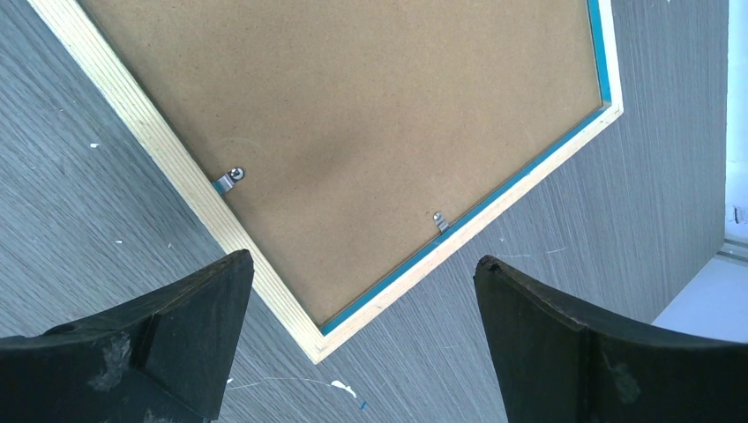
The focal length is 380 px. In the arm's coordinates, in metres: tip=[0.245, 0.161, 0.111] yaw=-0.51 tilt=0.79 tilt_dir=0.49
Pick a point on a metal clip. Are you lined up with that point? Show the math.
Metal clip: at (232, 176)
Where the gripper would land if lowered straight down: (291, 216)
Error right in the image: about -0.032 m
Error up in the image: about 0.026 m
Image right, in the arm's axes = (cos(yaw), sin(yaw)) = (cos(-0.51), sin(-0.51)) = (0.873, -0.488)
Image up, in the arm's axes = (-sin(yaw), cos(yaw)) = (0.488, 0.873)
Move = error right * image right + error up * image up = -0.032 * (0.873, -0.488) + 0.026 * (0.488, 0.873) = (-0.015, 0.038) m
Target = tip + move = (0.245, 0.161) + (-0.015, 0.038) = (0.230, 0.199) m
Distance to move = sqrt((-0.015)^2 + 0.038^2) = 0.041 m
Lined up (within 0.02 m)? 0.041 >= 0.02, so no
